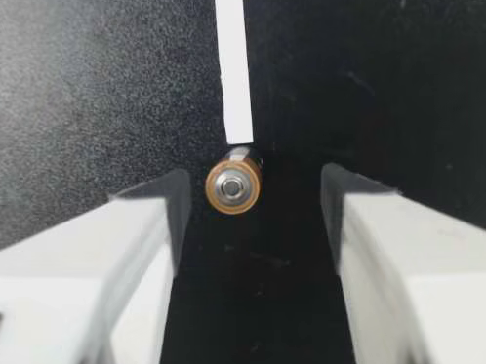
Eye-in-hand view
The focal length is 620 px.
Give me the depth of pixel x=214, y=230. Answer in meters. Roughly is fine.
0.21 meters

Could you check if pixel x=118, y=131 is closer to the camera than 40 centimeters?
yes

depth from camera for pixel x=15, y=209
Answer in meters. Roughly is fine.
0.21 meters

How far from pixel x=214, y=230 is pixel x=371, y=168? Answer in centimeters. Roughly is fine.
6 centimeters

